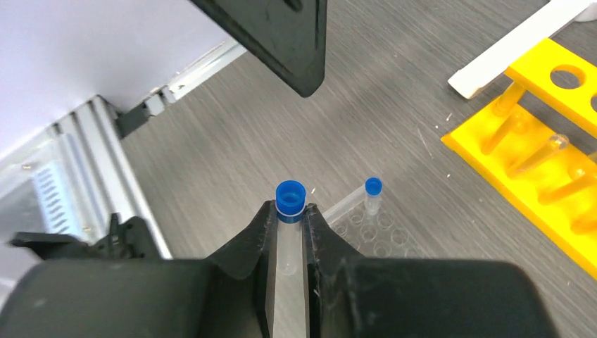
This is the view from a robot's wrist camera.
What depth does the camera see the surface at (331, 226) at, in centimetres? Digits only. 31.3
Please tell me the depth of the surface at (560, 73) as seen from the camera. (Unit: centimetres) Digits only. 23.9
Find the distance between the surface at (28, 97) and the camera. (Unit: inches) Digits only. 15.6
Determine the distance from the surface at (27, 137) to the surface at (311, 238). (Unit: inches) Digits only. 20.6
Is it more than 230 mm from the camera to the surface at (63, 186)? yes
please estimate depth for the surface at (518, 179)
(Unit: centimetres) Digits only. 27.6
